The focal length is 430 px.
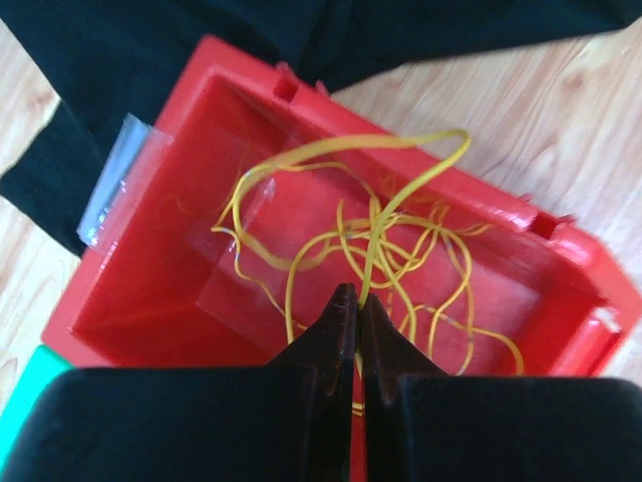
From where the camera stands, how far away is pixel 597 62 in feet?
0.602

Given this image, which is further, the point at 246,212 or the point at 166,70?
the point at 246,212

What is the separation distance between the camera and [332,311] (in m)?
0.119

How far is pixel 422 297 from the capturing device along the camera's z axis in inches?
7.80

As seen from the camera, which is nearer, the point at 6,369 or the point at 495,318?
the point at 495,318

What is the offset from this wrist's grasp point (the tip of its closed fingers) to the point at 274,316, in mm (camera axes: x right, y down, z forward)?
(-36, 17, 68)

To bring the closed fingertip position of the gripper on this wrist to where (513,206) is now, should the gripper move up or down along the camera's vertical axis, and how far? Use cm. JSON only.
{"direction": "up", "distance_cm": 3.0}

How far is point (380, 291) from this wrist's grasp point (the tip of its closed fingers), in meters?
0.056

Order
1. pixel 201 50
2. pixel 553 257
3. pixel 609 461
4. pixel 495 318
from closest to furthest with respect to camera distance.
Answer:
pixel 609 461 → pixel 553 257 → pixel 201 50 → pixel 495 318

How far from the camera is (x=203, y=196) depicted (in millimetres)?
182

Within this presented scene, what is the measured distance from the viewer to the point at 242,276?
0.723ft

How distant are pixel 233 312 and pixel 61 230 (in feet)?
0.348

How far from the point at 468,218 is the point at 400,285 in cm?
6.9

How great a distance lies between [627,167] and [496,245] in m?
0.076

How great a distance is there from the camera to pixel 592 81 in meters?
0.184

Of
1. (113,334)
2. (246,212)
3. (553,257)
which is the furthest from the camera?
(246,212)

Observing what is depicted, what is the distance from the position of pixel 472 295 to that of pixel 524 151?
7.0cm

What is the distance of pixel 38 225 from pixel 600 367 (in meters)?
0.279

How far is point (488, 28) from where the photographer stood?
0.185m

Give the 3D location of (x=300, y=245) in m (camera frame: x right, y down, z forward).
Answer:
(-0.009, 0.002, 0.214)

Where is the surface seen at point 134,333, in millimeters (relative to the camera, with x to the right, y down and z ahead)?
(-73, 37, 177)

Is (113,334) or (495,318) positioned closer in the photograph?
(113,334)

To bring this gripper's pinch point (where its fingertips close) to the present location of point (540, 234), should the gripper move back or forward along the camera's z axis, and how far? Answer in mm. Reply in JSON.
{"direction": "back", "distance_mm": 31}

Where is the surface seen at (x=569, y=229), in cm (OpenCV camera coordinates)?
(7.0, -0.3, 11.5)

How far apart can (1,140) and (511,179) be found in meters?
0.280

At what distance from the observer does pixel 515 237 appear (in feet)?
0.416

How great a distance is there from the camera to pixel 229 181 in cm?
19.2
